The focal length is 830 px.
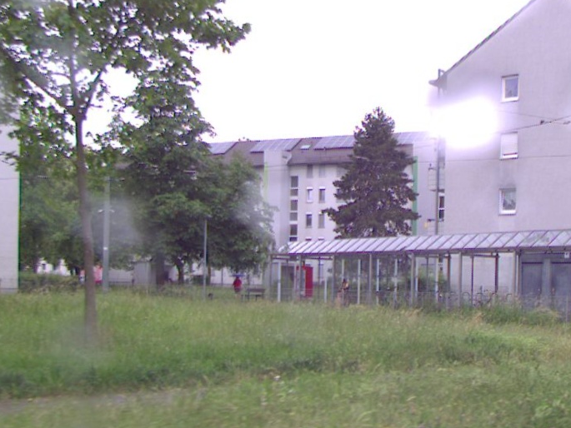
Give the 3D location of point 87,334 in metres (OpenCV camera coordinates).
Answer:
(-3.39, 2.01, 14.44)

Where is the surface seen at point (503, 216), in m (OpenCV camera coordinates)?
(10.52, 0.13, 39.27)

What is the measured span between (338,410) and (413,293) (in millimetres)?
28113

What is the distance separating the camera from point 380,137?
245 ft

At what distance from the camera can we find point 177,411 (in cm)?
637

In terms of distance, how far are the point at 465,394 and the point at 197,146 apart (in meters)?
40.8

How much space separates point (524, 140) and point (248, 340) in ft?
93.2

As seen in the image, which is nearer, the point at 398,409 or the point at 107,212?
the point at 398,409

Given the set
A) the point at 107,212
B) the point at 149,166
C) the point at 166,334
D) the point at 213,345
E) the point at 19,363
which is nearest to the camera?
the point at 19,363

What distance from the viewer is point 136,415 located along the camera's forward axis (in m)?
6.08

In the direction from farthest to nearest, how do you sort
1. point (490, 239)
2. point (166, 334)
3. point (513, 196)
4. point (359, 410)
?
point (513, 196) → point (490, 239) → point (166, 334) → point (359, 410)

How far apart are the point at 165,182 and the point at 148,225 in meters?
2.52

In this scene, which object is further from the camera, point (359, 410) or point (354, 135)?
point (354, 135)

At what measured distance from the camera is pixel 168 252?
1891 inches

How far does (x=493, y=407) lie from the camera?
21.4 feet

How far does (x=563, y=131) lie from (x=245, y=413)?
3403cm

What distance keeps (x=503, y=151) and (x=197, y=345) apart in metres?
29.2

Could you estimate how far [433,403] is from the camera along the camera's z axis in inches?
265

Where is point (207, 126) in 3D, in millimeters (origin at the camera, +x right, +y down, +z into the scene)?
(-4349, -4755, 48120)

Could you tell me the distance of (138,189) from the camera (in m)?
46.5

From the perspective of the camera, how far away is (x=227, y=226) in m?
47.0

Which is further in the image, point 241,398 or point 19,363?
point 19,363

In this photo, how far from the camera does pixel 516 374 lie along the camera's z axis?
7833mm
